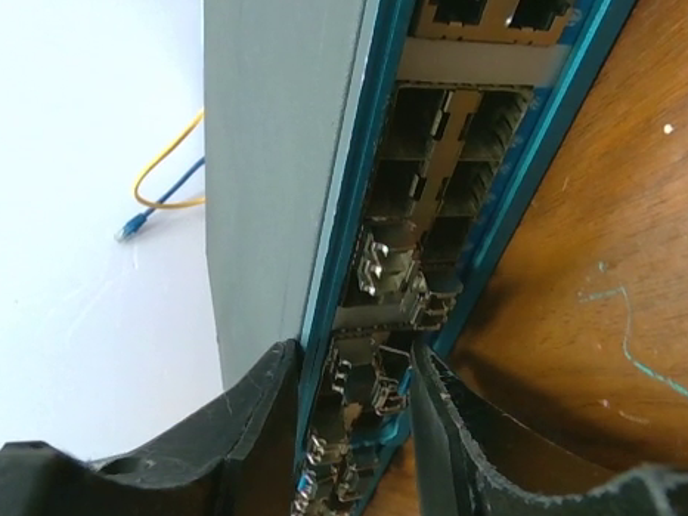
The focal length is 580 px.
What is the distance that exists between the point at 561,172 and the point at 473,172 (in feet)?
0.055

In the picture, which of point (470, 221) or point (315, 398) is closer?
point (470, 221)

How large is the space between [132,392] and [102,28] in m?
0.454

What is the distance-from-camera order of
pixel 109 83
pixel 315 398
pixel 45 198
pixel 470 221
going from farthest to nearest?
pixel 109 83
pixel 45 198
pixel 315 398
pixel 470 221

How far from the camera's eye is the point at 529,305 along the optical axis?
12.2cm

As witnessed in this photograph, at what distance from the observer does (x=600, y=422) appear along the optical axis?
0.102m

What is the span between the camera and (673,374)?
0.281 feet

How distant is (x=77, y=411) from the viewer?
2.037ft

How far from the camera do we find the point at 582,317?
0.346ft

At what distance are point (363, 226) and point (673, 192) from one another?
2.11 inches

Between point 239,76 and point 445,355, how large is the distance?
0.433 ft

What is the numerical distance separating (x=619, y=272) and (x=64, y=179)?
702 mm

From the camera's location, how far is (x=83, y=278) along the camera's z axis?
2.168ft

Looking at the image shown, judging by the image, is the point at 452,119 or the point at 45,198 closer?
the point at 452,119

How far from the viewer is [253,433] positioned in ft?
0.290

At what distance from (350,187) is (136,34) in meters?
0.760

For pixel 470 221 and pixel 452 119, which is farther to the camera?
pixel 470 221

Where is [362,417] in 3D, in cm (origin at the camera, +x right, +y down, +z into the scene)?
(0.6, 5.0, 17.8)

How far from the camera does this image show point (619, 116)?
0.094m

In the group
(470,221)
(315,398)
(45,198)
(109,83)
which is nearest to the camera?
(470,221)

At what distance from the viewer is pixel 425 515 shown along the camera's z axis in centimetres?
12.6

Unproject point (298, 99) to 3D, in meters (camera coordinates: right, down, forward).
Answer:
(-0.010, -0.034, 0.129)

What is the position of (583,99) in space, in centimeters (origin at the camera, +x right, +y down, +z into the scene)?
(4.2, -2.8, 10.2)
